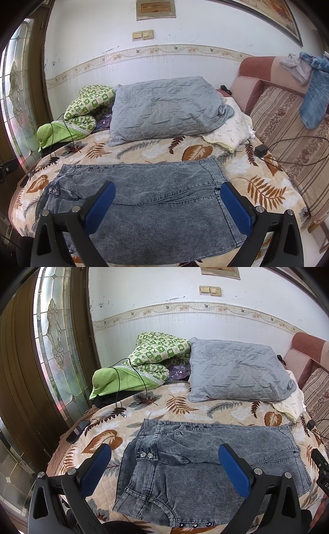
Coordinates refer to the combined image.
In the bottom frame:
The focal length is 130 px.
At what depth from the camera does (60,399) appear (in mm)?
677

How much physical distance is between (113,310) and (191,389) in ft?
3.27

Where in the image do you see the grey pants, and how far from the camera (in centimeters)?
(205,464), 30.1 centimeters

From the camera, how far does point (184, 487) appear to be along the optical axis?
0.25 m

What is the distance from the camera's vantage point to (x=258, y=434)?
1.178 feet

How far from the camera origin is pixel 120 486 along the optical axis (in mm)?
263

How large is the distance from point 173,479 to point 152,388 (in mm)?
505

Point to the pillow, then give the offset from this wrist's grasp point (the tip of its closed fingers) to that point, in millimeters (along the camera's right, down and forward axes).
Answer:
[236, 374], offset (358, -201, 398)

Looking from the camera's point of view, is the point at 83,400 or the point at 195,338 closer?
the point at 195,338

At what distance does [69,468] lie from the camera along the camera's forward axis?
30.9cm

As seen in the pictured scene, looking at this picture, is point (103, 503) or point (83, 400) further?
point (83, 400)

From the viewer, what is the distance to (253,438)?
35.1 cm

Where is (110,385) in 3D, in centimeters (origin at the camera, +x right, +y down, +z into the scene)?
(-27.4, -12.0, 60.7)

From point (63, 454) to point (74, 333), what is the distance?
90.7 cm

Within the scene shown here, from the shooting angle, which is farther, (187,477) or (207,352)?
(207,352)

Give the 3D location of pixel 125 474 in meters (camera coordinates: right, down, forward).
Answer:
(-0.103, 0.177, 0.291)

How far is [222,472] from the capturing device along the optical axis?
27.7cm

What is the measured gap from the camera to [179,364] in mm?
809

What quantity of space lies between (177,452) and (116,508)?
0.22 meters
